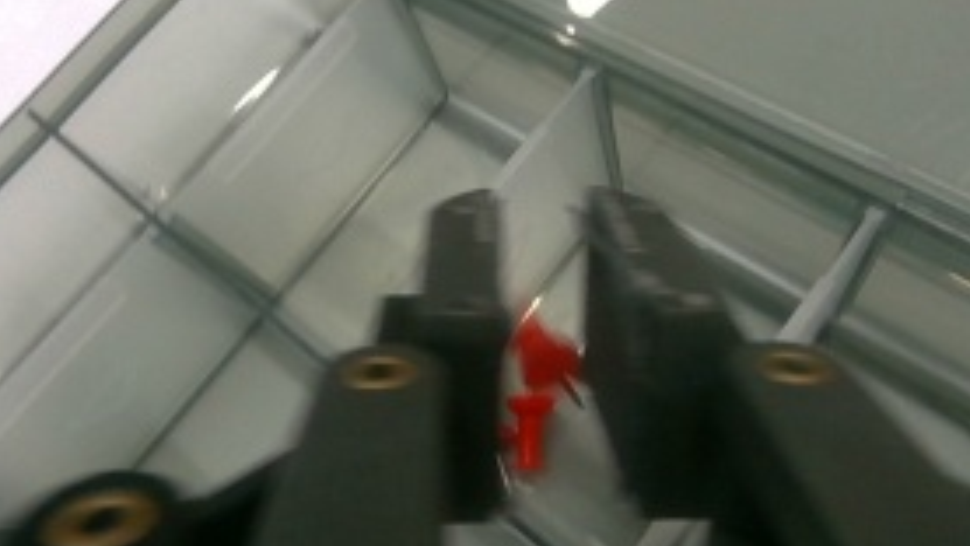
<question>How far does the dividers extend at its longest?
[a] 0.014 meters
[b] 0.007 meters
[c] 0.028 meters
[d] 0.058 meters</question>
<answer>[d] 0.058 meters</answer>
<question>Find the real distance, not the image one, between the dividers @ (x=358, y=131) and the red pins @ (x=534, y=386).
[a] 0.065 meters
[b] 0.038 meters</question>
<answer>[a] 0.065 meters</answer>
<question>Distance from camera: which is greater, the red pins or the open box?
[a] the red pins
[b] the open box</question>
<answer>[b] the open box</answer>
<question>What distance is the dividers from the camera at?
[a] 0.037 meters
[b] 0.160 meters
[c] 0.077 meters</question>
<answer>[b] 0.160 meters</answer>
